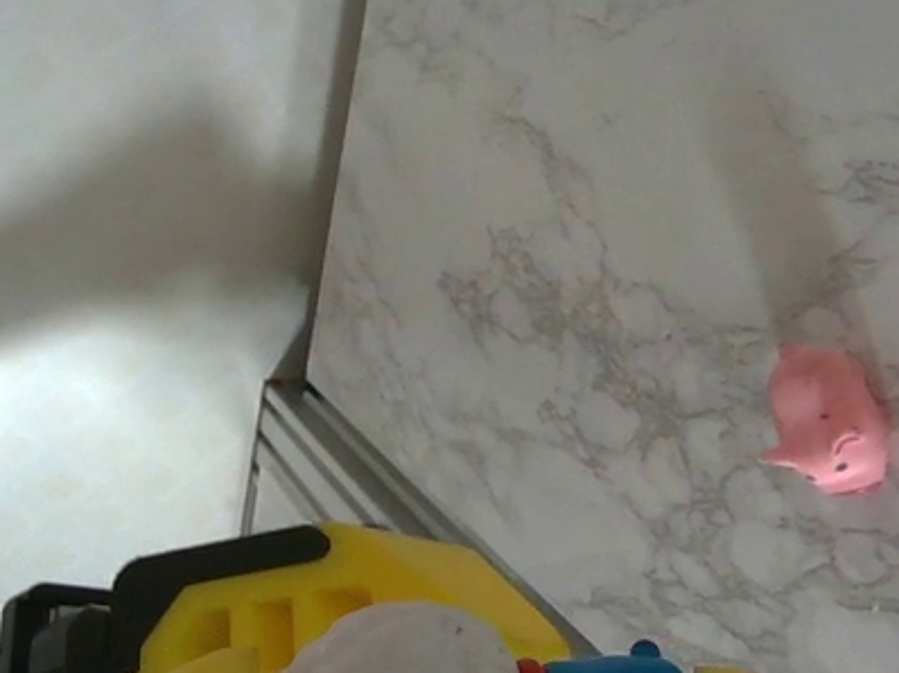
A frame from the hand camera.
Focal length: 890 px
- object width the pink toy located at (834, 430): 3 centimeters
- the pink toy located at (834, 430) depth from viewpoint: 26 centimeters
